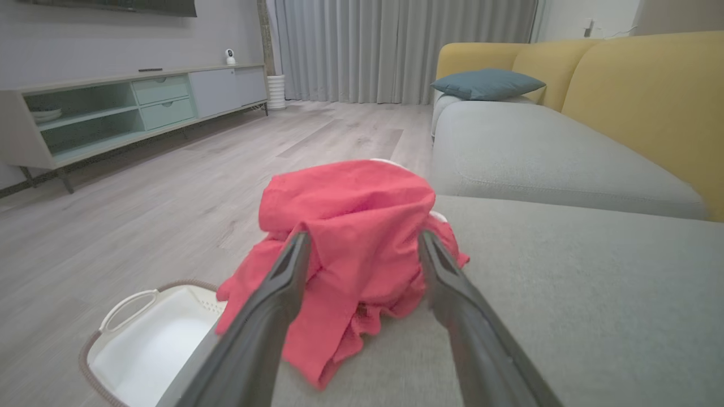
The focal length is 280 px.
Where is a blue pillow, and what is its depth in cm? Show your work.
Pixel: (488, 83)
Endpoints: (431, 84), (544, 84)
Apparent size = 544 - 431 = 113 px
Actual size: about 64.6 cm
Distance from the camera = focal length * actual size / apparent size = 280 * 64.6 / 113 = 160.1 cm
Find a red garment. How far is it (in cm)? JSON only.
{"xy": [360, 202], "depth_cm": 25.5}
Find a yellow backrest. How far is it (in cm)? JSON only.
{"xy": [645, 96], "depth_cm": 81.6}
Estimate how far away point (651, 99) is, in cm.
79.0
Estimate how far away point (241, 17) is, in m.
2.77
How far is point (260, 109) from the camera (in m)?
3.16
